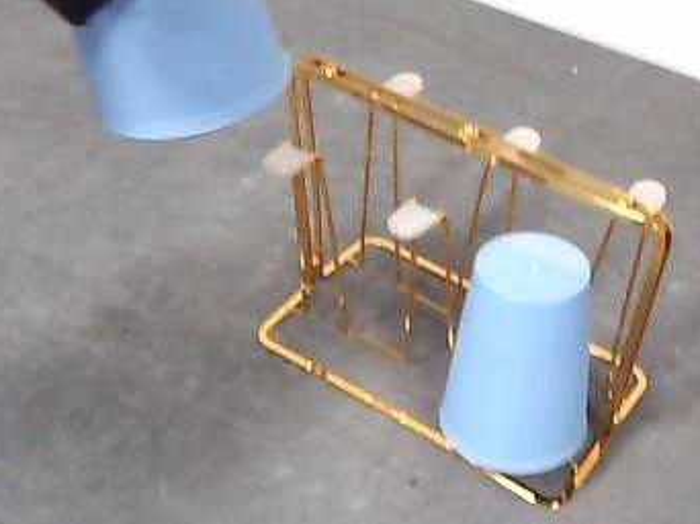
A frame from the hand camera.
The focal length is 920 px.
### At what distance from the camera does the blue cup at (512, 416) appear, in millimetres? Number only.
464

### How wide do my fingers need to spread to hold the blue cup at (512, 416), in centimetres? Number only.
6.7

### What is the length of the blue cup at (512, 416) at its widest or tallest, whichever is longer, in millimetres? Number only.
124

